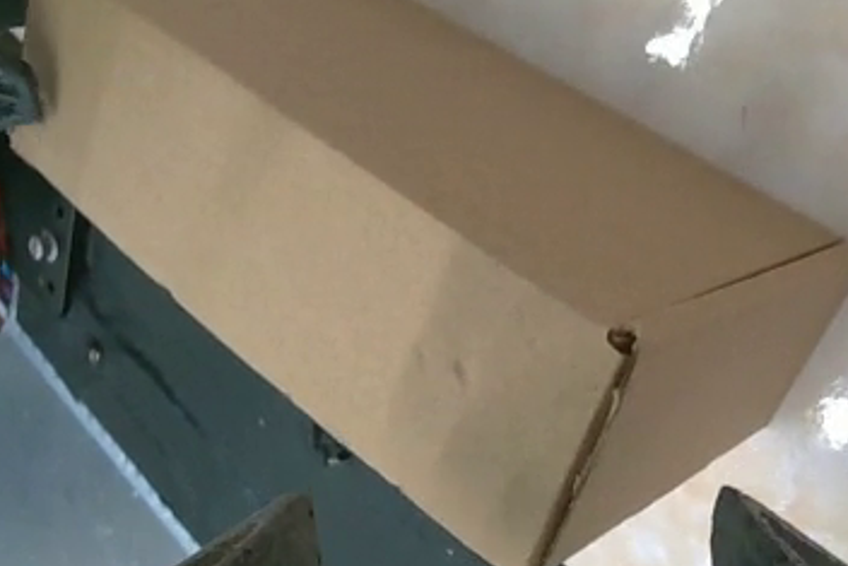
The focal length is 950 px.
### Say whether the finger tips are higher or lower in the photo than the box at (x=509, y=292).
lower

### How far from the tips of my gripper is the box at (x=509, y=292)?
around 0.03 meters

